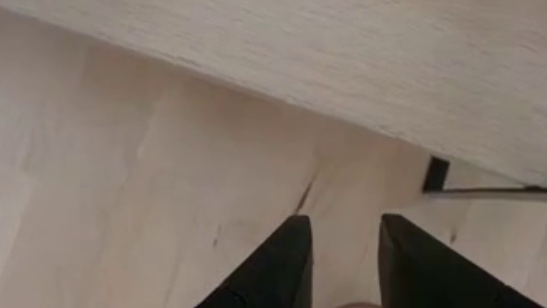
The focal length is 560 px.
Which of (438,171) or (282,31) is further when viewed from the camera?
(438,171)

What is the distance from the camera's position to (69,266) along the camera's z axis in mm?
316

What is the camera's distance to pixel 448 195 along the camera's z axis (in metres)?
0.297

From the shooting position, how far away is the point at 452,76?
6.91 inches

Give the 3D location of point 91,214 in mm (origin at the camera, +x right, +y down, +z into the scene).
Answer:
(-103, 34, 318)

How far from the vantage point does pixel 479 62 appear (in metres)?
0.176

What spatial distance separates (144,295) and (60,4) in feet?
0.613

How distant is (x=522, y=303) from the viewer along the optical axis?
0.069 metres

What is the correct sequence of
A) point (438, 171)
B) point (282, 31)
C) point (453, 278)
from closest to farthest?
point (453, 278)
point (282, 31)
point (438, 171)

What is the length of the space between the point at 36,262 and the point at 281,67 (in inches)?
8.43

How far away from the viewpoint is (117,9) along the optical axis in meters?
0.178

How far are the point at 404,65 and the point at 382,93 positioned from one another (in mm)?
12

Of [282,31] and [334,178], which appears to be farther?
[334,178]

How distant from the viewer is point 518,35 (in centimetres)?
17.6

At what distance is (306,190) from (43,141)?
154 mm

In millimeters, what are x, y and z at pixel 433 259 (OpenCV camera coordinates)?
(24, 16, 83)

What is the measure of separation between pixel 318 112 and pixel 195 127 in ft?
0.514

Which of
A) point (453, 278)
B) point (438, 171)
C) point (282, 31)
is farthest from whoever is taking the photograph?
point (438, 171)

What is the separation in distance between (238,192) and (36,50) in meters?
0.145

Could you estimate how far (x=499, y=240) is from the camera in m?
0.316

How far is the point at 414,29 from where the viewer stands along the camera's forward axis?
17.7 cm

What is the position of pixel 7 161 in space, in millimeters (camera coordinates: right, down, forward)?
(-152, 4, 321)
